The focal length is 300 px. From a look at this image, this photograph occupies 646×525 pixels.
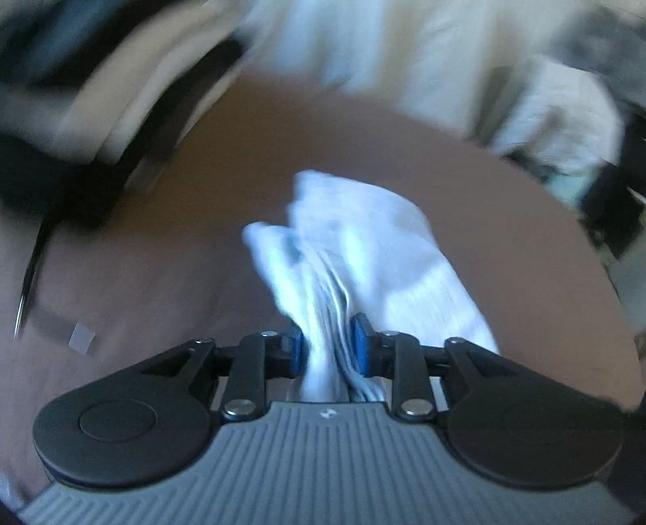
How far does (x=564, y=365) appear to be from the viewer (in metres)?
0.37

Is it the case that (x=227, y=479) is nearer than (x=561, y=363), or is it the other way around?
(x=227, y=479)

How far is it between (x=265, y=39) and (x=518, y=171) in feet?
3.00

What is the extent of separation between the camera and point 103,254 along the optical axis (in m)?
0.25

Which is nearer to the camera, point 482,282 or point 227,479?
point 227,479

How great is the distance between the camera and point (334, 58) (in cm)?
75.3

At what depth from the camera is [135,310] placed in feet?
0.77

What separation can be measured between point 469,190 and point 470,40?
1.809 ft

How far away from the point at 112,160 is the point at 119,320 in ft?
0.49

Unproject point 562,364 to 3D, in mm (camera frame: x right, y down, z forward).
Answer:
(405, 185, 368)

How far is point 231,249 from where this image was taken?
31.4 cm

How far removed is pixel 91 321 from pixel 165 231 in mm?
131

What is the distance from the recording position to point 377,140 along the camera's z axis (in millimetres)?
568

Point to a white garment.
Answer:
[363, 242]

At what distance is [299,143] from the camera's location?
483mm

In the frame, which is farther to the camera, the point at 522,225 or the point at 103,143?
the point at 522,225

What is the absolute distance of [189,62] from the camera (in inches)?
9.76

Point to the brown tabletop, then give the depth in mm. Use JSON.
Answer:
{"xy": [202, 263], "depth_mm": 291}

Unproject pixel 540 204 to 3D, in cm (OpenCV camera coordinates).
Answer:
(63.6, -15.2, 71.1)
